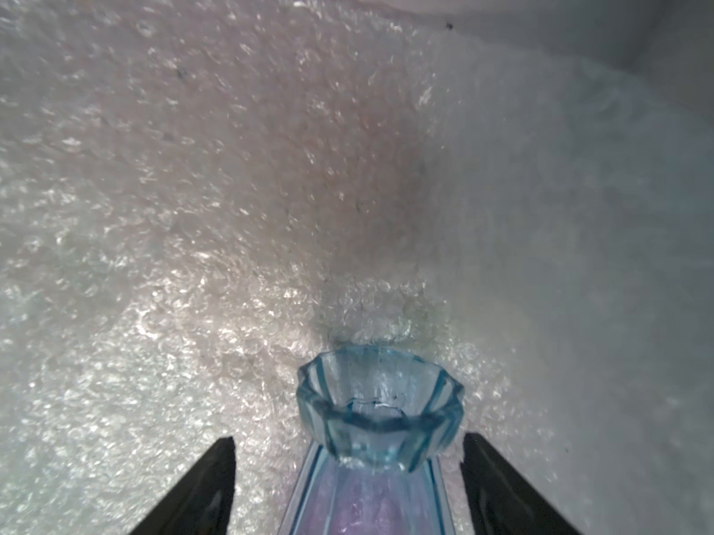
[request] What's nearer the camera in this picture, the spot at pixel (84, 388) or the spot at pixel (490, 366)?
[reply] the spot at pixel (84, 388)
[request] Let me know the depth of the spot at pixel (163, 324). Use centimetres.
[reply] about 12.2 centimetres
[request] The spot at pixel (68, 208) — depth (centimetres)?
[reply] about 10.4 centimetres
